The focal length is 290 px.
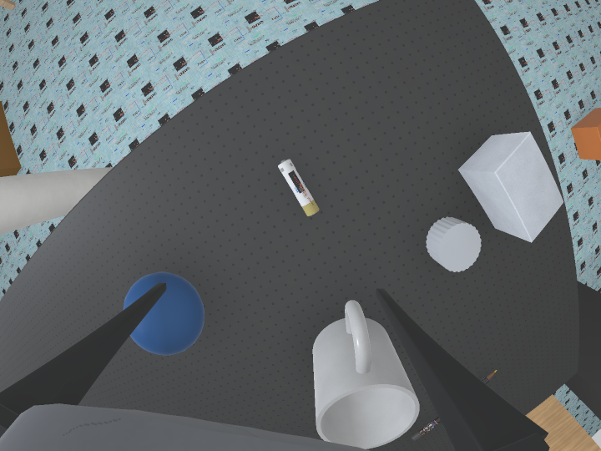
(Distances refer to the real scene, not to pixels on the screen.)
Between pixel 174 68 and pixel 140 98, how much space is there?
0.659ft

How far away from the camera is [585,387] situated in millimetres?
656

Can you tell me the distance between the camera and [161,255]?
0.23 m

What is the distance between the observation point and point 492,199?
0.19m

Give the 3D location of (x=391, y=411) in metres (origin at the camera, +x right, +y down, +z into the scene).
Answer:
(0.072, 0.147, 0.193)

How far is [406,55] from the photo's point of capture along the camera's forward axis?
0.20 m

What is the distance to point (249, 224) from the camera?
0.745 ft

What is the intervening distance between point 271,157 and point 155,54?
122.1cm

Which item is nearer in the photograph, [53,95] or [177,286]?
[177,286]

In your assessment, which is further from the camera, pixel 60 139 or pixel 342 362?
pixel 60 139

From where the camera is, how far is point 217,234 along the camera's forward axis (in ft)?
0.75

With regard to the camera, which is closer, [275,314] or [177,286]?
[177,286]

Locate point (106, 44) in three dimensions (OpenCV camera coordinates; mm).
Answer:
(-924, -861, 997)

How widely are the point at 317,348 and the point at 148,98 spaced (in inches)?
48.90

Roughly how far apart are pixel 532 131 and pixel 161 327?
35.2 centimetres

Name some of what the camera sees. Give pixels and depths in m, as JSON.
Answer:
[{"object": "cap", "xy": [453, 244], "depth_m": 0.203}, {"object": "ball", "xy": [168, 315], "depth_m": 0.181}, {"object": "block", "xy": [513, 184], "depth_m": 0.165}, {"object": "battery", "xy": [298, 187], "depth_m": 0.210}, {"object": "mug", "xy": [342, 378], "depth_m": 0.172}]

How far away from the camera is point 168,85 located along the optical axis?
1051 mm

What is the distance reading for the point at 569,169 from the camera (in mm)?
1094
